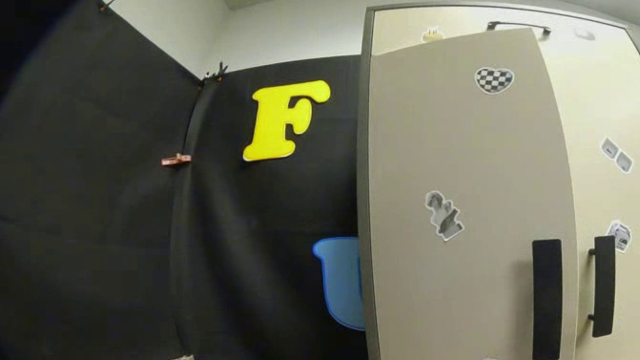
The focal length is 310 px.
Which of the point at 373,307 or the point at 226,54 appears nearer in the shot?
the point at 373,307

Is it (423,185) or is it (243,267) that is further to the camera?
(243,267)

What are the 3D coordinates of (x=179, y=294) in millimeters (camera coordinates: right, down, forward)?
(-476, 362, 838)

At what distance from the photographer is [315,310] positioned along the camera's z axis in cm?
84.6

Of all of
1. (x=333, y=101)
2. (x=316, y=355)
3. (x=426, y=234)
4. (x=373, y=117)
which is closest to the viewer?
(x=426, y=234)

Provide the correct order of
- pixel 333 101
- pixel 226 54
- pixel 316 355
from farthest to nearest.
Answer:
1. pixel 226 54
2. pixel 333 101
3. pixel 316 355

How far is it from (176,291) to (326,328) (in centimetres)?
49.9

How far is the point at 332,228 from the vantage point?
2.975 feet

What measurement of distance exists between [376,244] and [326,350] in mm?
662

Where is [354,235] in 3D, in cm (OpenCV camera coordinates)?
(9.9, 18.4, 88.2)

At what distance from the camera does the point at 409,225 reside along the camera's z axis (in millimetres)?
337

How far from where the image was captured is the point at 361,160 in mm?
405

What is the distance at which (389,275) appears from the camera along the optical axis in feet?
1.103

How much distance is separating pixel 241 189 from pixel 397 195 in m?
0.721

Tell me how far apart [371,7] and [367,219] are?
489 millimetres

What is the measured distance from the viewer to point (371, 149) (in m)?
0.401

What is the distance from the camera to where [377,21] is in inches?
20.18

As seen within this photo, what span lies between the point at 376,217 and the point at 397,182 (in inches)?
2.14

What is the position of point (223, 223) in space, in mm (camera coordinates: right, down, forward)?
(-315, 141, 940)

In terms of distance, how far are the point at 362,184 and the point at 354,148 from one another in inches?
23.19

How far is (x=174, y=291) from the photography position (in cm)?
82.9

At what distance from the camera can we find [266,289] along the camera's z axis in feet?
2.883

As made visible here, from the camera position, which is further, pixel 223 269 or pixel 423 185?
pixel 223 269
